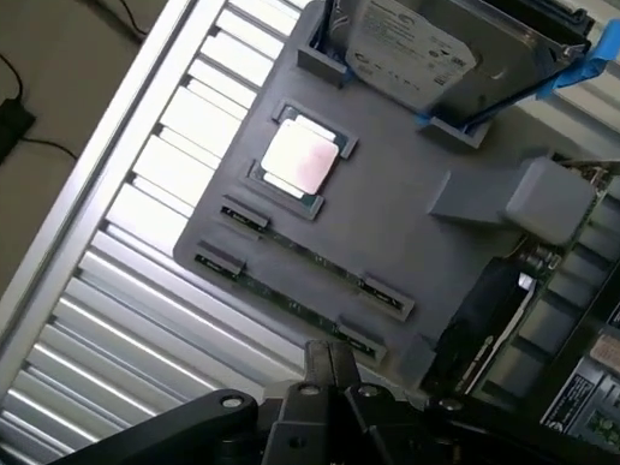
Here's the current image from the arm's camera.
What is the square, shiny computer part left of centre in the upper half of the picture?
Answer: Processor
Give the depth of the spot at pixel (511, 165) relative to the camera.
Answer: Around 33.0 centimeters.
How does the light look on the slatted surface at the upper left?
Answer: It is very bright there, with strong glare washing out some of the slats.
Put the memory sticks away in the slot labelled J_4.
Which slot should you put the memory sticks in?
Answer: The slot labelled J_4
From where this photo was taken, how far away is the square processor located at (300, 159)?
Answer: Around 31.1 centimeters.
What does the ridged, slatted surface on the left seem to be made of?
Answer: It seems to be made of shiny metal.
